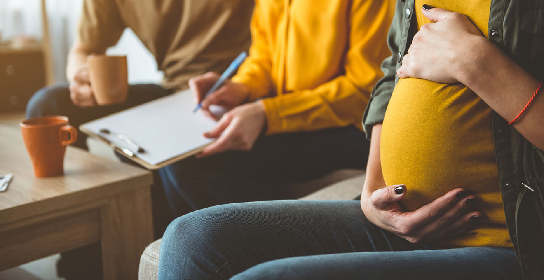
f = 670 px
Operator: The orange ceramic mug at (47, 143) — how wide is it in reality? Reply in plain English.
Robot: About 0.11 meters, judging by the image.
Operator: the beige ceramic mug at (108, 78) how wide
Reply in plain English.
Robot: Probably around 0.07 meters.
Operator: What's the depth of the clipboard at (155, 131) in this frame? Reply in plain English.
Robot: It's about 1.27 meters away.
